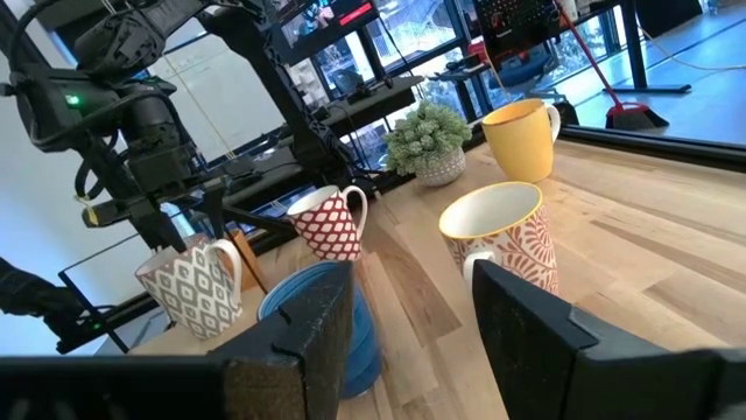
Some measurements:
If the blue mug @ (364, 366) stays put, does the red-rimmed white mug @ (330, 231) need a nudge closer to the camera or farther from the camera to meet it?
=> closer
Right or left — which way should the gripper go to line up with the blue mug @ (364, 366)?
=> left
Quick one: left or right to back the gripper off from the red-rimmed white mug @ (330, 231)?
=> right
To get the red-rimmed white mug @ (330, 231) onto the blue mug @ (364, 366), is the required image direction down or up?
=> down
